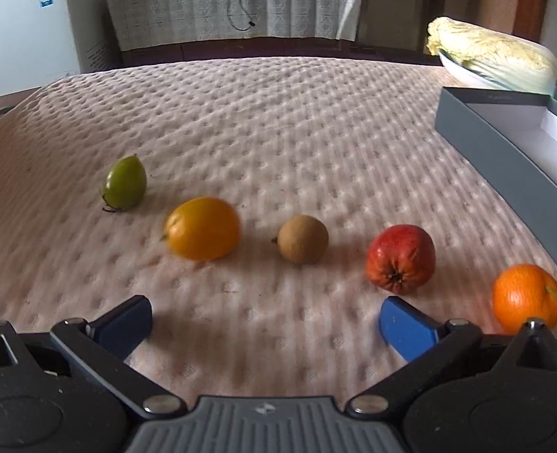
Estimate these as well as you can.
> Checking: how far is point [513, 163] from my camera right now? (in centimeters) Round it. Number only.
20
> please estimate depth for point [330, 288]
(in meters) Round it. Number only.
0.17
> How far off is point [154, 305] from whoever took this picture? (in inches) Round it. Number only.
6
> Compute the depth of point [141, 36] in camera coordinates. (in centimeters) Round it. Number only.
147
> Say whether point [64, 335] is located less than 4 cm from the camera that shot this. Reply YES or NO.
NO.
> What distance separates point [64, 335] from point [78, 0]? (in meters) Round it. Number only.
1.76
